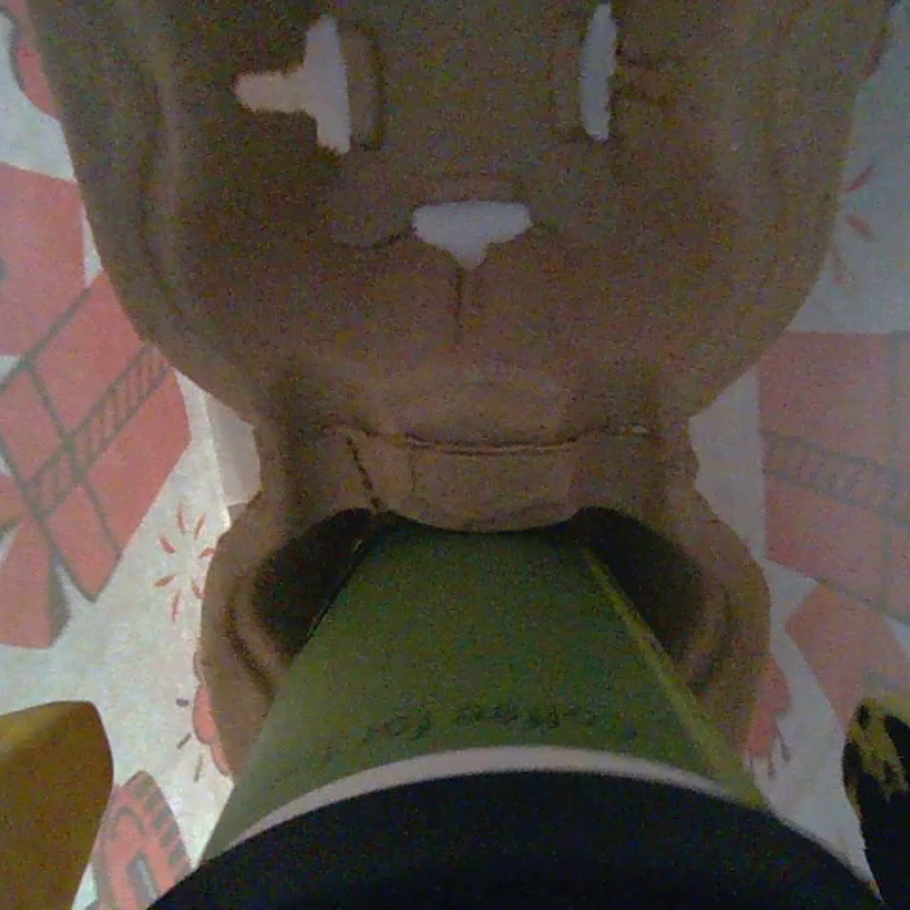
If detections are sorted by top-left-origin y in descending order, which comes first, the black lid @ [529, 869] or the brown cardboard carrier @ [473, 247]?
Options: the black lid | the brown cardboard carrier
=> the black lid
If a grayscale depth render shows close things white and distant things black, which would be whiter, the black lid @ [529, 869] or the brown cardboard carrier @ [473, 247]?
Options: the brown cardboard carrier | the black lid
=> the black lid
